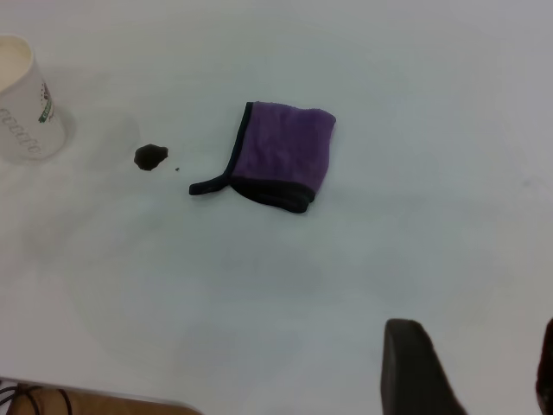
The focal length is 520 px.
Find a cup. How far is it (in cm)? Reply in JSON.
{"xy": [21, 109], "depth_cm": 54.9}
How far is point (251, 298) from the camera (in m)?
0.514
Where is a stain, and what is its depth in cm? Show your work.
Pixel: (151, 156)
Opposite edges: (137, 166), (160, 146)
Apparent size = sqrt((160 - 137)^2 + (166 - 146)^2) = 30 px
True size ≈ 3.6 cm
Distance = focal length * true size / apparent size = 520 * 3.6 / 30 = 62.4 cm
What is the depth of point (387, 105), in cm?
62.6
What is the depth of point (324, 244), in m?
0.538
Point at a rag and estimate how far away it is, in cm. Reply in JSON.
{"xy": [282, 155], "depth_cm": 57.9}
